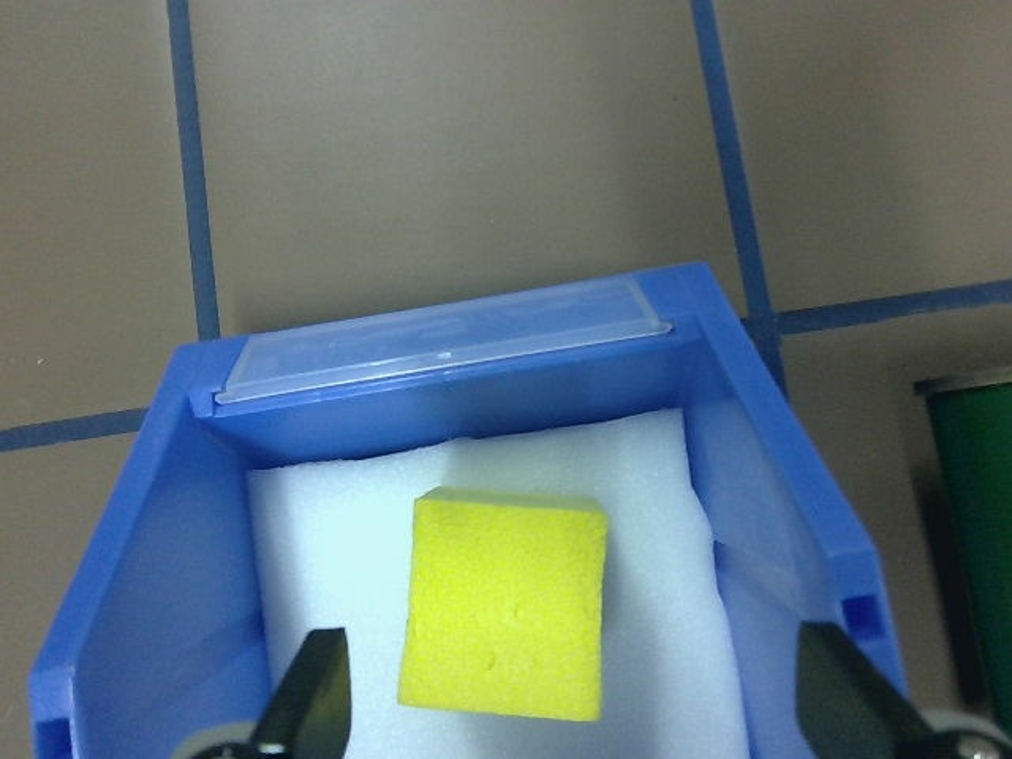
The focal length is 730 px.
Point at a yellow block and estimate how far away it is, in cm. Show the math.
Location: (506, 601)
Edges: (408, 596), (602, 612)
Apparent span = sqrt((602 - 408)^2 + (612 - 596)^2) = 195 px
Real span ≈ 5.7 cm
Depth = focal length * real span / apparent span = 730 * 5.7 / 195 = 21.3 cm
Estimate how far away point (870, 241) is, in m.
0.315
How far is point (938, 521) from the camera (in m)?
0.300
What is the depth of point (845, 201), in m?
0.317
